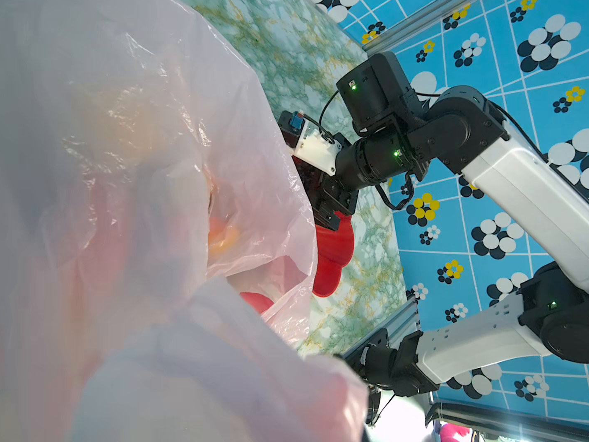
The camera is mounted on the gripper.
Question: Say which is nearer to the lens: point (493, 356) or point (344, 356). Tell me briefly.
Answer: Depth-wise, of point (493, 356) and point (344, 356), the nearer is point (493, 356).

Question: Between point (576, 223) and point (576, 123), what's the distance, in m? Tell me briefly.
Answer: The straight-line distance between point (576, 223) and point (576, 123) is 0.532 meters.

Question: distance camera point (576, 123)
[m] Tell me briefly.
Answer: The camera is separated from point (576, 123) by 0.556 meters.

